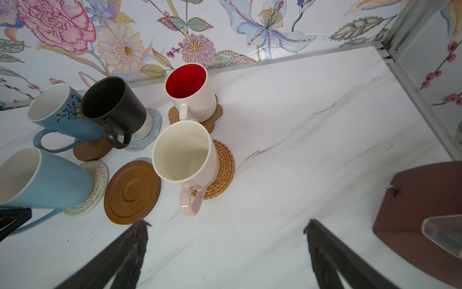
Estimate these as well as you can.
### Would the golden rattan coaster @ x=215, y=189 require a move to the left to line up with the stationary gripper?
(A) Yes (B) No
(B)

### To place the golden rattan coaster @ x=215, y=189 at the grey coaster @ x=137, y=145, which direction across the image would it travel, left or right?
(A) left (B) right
(A)

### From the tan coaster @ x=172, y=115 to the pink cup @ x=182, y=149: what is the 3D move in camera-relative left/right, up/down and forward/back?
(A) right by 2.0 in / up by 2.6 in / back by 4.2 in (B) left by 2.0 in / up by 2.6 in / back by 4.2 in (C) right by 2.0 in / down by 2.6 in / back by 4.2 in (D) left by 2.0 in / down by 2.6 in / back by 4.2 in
(C)

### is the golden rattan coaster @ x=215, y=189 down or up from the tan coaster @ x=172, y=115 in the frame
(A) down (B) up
(A)

